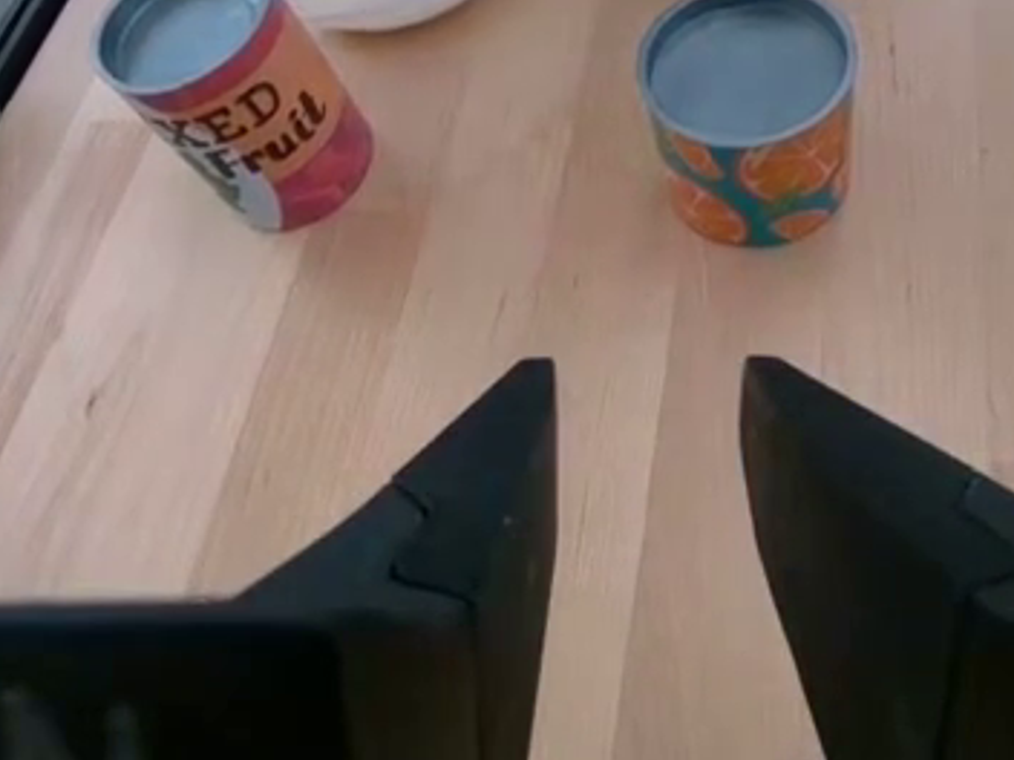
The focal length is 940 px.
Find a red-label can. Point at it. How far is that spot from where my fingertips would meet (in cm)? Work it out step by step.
Where the fingertips would meet: at (662, 405), depth ≈ 10.9 cm
Red-label can: at (237, 90), depth ≈ 29.7 cm
Ahead = object depth − fingertip depth = 29.7 − 10.9 = 18.8 cm
Right of the fingertips ≈ -11.7 cm
Down from the fingertips ≈ -6.8 cm
Distance = √(ahead² + right² + down²) = √(18.8² + (-11.7)² + (-6.8)²) = 23.2 cm
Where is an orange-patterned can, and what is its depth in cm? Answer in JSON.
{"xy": [747, 113], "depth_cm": 27.0}
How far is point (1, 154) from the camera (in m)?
0.419
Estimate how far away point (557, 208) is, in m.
0.334
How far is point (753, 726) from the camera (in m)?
0.237
